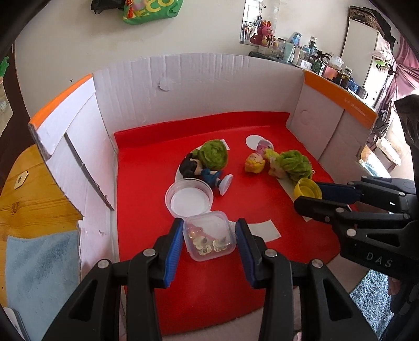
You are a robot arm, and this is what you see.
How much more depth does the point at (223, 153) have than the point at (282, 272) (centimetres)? About 8.7 centimetres
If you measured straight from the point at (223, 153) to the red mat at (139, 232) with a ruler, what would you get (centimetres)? About 10.3 centimetres
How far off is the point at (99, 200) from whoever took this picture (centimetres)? About 11.5 centimetres
